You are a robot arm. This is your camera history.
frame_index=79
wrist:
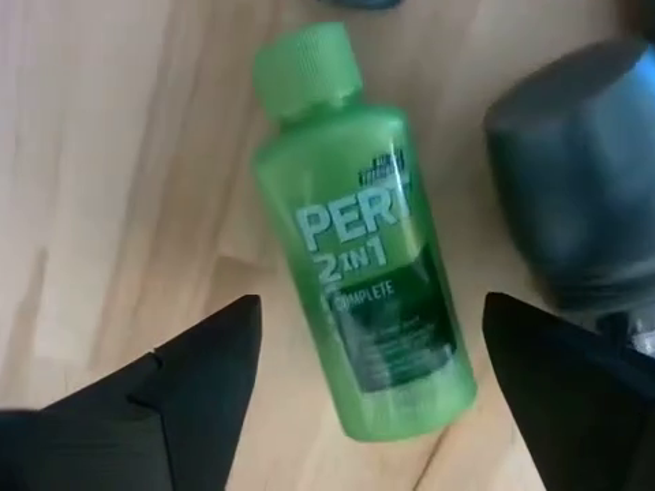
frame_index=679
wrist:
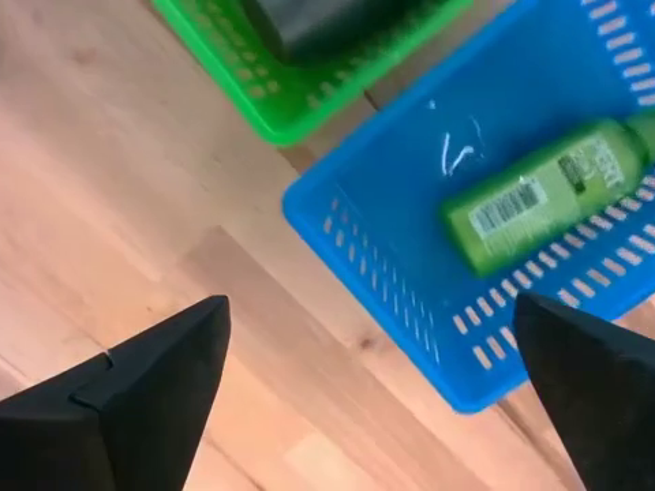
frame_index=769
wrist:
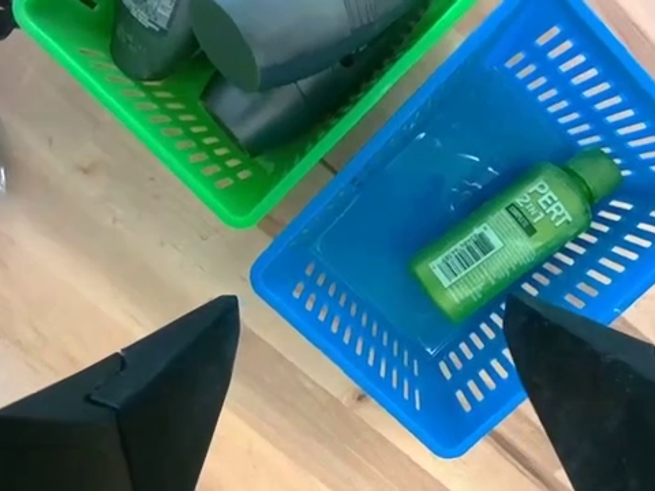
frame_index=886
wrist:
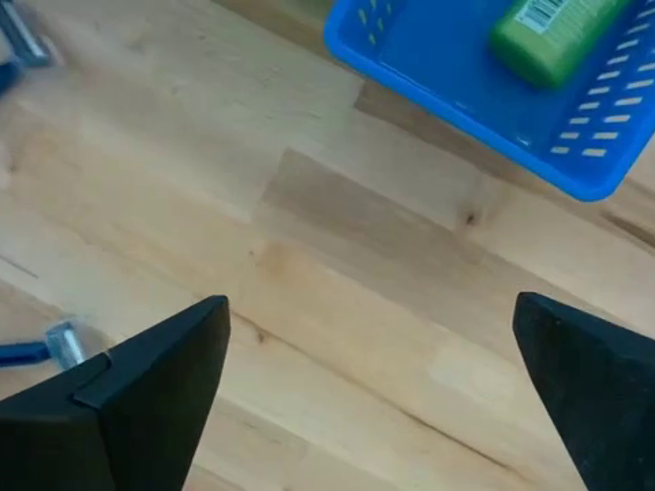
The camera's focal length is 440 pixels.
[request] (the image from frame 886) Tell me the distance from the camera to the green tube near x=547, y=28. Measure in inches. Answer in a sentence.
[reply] Seen from the camera, the green tube near x=547, y=28 lies at a depth of 6.5 in.
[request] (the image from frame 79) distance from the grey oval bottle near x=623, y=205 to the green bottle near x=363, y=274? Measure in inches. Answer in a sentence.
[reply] From the grey oval bottle near x=623, y=205 to the green bottle near x=363, y=274 it is 2.0 in.
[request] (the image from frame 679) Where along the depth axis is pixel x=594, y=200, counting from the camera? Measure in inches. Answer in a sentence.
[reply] Pixel x=594, y=200 has a depth from the camera of 6.8 in.
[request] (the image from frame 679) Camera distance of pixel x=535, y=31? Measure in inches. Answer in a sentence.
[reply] The camera sees pixel x=535, y=31 at a depth of 7.1 in.
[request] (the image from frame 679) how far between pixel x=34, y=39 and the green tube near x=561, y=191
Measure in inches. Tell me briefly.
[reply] Straight-line distance, pixel x=34, y=39 to the green tube near x=561, y=191: 8.7 in.
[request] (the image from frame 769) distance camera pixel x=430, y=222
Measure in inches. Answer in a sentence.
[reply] Pixel x=430, y=222 sits 8.4 in from the camera.
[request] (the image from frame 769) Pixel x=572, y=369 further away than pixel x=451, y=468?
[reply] No
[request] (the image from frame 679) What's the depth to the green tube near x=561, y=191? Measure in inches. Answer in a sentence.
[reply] From the look of it, the green tube near x=561, y=191 is 6.8 in from the camera.
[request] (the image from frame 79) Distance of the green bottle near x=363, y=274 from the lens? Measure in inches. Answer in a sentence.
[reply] The estimated depth of the green bottle near x=363, y=274 from the camera is 3.6 in.
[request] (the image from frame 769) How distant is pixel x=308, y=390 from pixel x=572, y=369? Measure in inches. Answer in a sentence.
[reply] The segment joining pixel x=572, y=369 and pixel x=308, y=390 has a length of 6.8 in.
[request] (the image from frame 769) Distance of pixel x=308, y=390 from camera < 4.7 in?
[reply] No
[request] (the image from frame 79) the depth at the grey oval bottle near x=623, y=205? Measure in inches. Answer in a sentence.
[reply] The camera is separated from the grey oval bottle near x=623, y=205 by 3.2 in.
